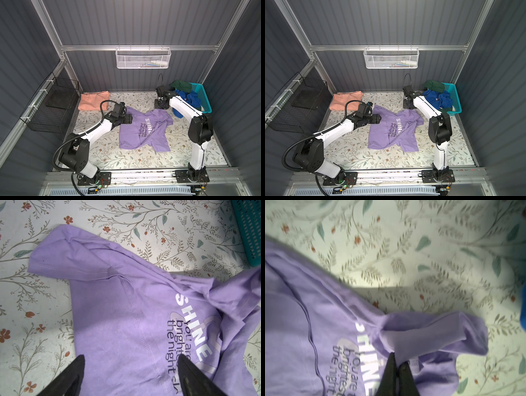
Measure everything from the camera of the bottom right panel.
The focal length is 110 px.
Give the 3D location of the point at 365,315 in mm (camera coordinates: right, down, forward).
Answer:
(-47, 26, 179)

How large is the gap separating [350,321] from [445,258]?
0.654 ft

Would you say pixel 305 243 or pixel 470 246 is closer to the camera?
pixel 470 246

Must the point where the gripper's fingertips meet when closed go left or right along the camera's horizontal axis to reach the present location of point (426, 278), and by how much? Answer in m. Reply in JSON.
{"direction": "right", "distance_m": 0.054}

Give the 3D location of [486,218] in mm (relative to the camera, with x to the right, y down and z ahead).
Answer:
(153, -124, 176)

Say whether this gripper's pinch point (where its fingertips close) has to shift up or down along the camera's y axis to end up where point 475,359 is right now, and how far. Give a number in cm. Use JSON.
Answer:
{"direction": "down", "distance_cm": 5.5}

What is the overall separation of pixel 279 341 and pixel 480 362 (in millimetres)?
383

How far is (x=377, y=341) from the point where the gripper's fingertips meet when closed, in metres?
0.101

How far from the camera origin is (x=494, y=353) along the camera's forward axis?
0.191m

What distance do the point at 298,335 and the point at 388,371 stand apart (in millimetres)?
237

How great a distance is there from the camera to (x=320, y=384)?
0.224 meters

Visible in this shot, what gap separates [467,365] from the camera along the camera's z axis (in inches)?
7.75

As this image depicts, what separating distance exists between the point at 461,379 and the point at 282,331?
0.350 meters

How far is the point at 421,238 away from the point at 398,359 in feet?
0.589

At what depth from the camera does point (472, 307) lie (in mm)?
189

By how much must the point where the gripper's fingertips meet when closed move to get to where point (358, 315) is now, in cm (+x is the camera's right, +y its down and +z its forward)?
(-6.2, -2.3, 8.6)

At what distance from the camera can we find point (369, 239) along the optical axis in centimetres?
19.6

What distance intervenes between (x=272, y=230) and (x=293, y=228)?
0.041 m

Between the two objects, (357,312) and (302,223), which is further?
(302,223)

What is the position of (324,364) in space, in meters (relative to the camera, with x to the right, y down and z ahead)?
(-0.138, 0.120, 0.220)

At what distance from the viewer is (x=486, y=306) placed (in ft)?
0.612

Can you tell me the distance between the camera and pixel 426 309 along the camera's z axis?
0.644ft

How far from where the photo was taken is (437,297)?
19.3 cm

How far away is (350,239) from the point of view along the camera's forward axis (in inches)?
7.82
